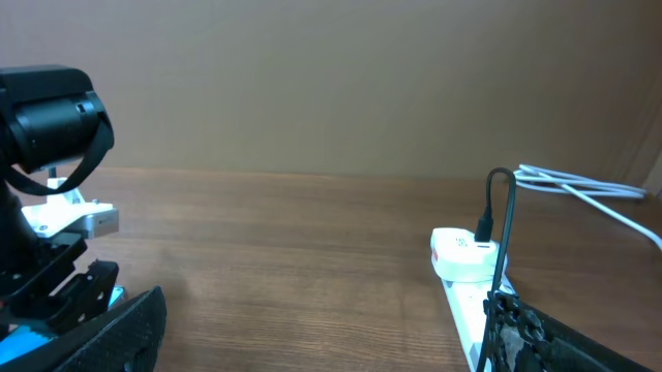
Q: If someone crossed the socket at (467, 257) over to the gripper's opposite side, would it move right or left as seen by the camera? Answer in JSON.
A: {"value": "left"}
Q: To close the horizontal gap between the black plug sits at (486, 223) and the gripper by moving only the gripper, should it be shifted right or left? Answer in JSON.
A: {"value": "right"}
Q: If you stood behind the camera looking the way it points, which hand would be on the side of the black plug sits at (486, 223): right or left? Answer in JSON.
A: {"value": "right"}
